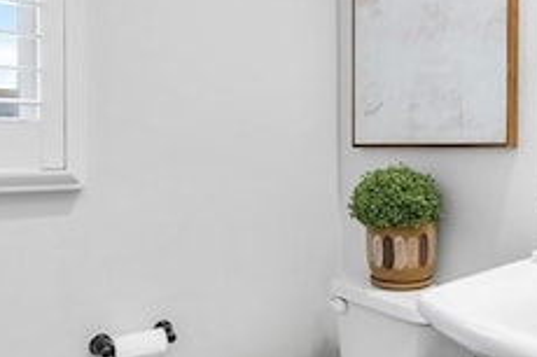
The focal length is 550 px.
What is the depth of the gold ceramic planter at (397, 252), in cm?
145.1
